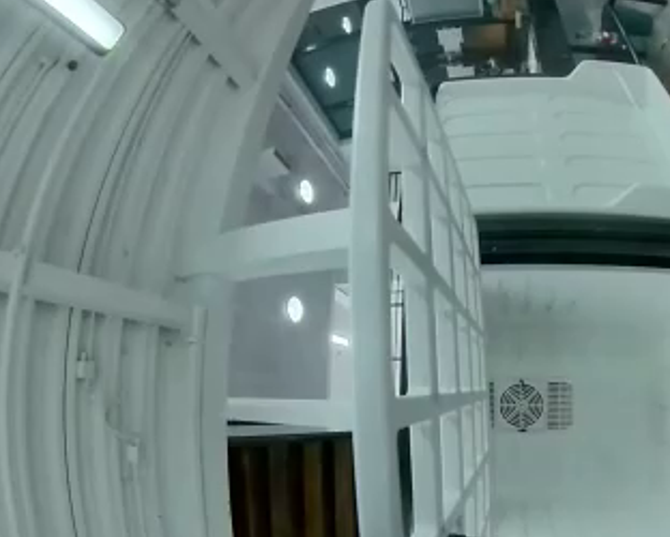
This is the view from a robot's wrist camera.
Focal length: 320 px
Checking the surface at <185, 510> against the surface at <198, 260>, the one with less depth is the surface at <185, 510>.
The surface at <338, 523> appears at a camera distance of 6.7 ft.
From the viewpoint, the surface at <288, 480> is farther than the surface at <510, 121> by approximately 5.2 ft.
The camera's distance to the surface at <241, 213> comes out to 7.6 ft.
